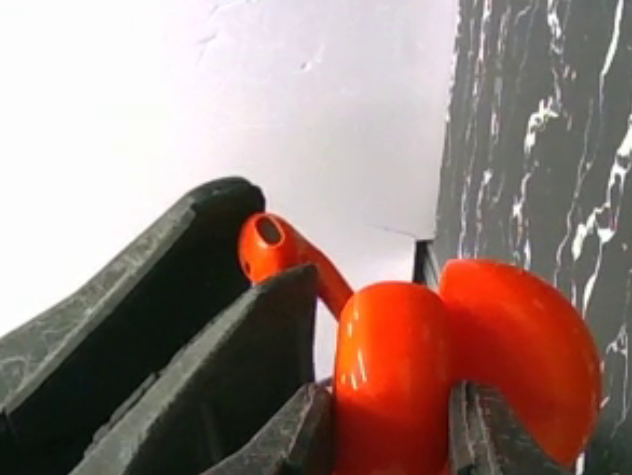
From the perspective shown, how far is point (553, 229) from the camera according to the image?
1.486 feet

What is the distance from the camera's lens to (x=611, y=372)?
36.6cm

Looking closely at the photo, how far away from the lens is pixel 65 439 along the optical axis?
0.201 m

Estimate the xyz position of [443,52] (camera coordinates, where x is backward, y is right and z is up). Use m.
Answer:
(-0.749, 0.113, 0.161)

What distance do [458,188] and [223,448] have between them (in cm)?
54.4

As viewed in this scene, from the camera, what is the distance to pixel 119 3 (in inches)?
29.04

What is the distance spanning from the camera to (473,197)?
25.45 inches

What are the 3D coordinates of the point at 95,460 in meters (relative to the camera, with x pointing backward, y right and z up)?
(-0.172, -0.043, -0.044)

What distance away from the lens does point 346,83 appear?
2.512 ft

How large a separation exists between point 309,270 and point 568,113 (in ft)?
1.021

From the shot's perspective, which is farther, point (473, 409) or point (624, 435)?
point (624, 435)

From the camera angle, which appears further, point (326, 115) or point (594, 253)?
point (326, 115)

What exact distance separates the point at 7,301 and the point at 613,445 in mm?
658

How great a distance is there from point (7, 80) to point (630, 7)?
0.566 m

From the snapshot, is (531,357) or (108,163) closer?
(531,357)

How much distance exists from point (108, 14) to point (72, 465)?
0.593 meters

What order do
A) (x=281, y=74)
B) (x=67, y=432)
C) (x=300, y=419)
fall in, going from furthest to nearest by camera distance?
1. (x=281, y=74)
2. (x=67, y=432)
3. (x=300, y=419)

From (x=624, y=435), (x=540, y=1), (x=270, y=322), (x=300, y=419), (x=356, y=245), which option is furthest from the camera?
(x=356, y=245)

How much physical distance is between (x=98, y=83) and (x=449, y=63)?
0.993ft

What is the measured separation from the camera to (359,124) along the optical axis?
0.783 meters

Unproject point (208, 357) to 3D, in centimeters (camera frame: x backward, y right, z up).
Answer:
(-16.3, -2.0, -2.3)

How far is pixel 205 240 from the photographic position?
0.173 meters

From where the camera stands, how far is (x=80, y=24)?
745 mm
